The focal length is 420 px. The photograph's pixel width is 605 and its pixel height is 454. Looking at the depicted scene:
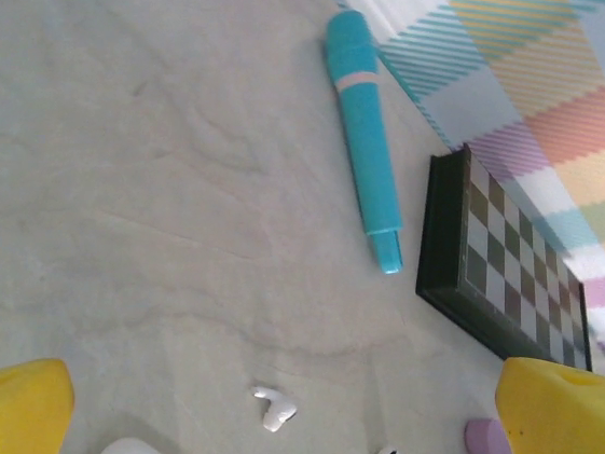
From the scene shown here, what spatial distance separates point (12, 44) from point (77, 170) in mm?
72

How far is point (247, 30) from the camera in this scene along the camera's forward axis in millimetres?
336

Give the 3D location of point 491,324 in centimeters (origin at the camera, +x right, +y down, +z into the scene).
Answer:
(19.1, 9.9, 43.9)

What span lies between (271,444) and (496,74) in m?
0.449

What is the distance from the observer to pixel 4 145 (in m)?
0.198

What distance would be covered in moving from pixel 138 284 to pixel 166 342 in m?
0.036

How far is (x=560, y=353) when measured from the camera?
531 millimetres

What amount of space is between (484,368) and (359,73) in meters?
0.345

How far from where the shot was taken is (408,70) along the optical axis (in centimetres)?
51.0

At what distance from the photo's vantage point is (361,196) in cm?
37.4

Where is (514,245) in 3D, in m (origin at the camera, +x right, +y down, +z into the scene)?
(0.250, 0.021, 0.509)

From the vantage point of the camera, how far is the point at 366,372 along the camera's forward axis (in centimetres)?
34.2

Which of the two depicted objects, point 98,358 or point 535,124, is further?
point 535,124

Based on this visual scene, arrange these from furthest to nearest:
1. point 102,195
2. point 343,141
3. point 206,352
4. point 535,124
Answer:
1. point 535,124
2. point 343,141
3. point 206,352
4. point 102,195

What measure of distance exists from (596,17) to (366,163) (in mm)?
275

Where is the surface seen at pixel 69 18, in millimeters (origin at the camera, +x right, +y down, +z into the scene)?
(-135, -120, 234)

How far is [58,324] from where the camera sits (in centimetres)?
19.8

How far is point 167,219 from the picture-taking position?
250mm

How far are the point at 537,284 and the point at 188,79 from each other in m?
0.473

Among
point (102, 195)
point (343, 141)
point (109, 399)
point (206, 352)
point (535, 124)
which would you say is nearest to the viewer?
point (109, 399)

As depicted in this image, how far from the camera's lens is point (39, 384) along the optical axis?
3.11 inches

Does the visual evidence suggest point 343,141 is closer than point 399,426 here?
No

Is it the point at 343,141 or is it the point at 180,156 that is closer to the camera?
the point at 180,156
